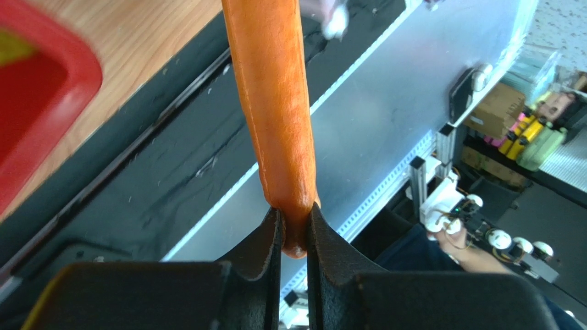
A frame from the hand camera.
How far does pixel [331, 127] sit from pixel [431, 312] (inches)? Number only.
16
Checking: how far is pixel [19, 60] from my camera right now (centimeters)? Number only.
14
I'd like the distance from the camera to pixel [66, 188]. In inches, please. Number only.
10
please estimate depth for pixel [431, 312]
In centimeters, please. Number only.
3
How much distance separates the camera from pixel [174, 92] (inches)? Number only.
10
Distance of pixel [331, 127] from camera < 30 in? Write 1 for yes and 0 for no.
1
